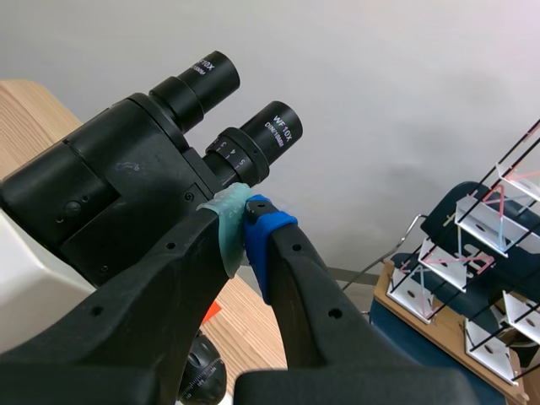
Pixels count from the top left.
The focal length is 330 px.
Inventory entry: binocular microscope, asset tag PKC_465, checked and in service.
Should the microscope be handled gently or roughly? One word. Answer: Gently
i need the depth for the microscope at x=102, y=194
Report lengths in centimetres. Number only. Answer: 14.1
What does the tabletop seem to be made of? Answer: Light wood or wood laminate
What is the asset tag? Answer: PKC_465
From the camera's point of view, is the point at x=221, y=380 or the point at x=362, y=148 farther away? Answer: point at x=362, y=148
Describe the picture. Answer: A black gripper with teal and blue tips is in front of a binocular microscope on a wood-look table, with a rack of white plates and black rods off to the right.
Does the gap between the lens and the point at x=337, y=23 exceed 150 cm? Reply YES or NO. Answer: NO
